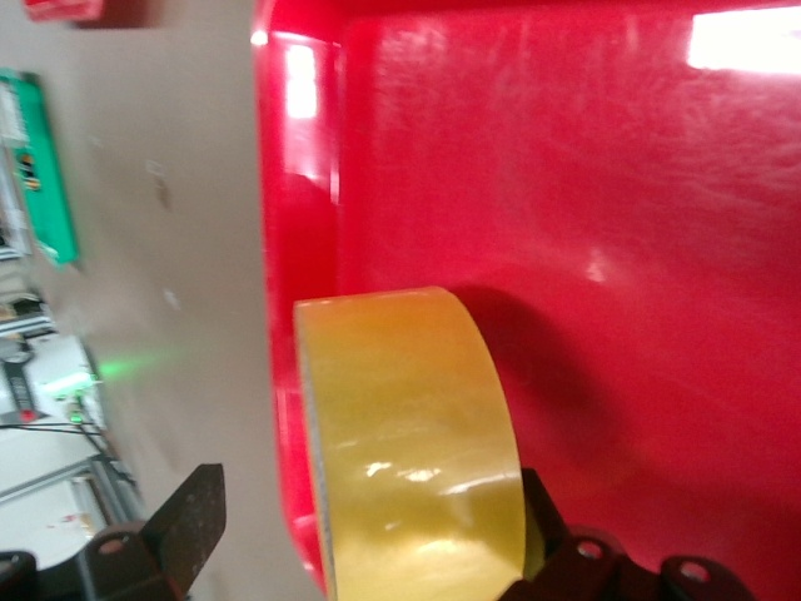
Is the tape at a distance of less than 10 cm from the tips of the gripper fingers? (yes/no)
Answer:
yes
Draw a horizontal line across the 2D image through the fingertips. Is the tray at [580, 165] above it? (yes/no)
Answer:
yes
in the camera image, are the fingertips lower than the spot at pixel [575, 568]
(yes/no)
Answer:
no
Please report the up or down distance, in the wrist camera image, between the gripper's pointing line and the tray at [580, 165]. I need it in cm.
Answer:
10.2 cm up
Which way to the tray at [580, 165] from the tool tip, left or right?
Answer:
right
